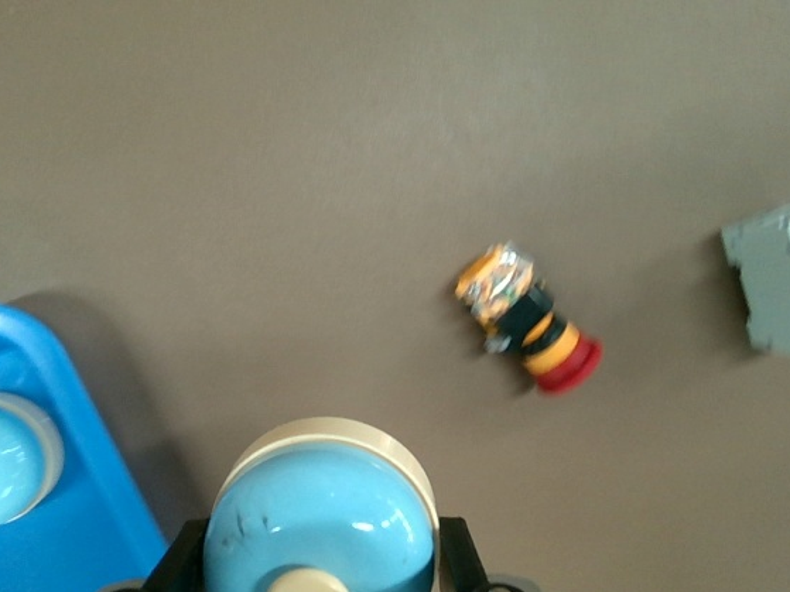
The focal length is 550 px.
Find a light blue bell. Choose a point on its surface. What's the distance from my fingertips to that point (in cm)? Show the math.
Where the fingertips would meet: pixel (324, 540), depth: about 16.4 cm
Light blue bell: pixel (318, 567), depth: about 12.4 cm
Ahead = object depth - fingertip depth = 12.4 - 16.4 = -4.0 cm
Right of the fingertips: about 0.1 cm
Down from the fingertips: about -0.8 cm
Straight-line distance = sqrt(ahead^2 + right^2 + down^2) = sqrt((-4.0)^2 + 0.1^2 + (-0.8)^2) = 4.1 cm
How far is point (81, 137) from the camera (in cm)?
25.4
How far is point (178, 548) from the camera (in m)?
0.14
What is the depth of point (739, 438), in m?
0.33
